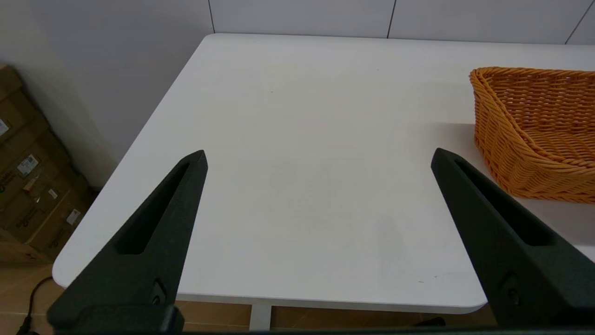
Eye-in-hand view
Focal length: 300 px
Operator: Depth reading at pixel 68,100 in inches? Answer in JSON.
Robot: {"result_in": 31.3}
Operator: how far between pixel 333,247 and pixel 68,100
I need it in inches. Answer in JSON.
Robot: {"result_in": 34.0}
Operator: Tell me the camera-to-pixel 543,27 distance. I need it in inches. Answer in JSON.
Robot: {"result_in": 26.0}
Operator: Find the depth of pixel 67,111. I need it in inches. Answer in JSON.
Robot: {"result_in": 32.5}
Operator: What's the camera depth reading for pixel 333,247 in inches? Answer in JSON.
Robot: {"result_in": 12.1}
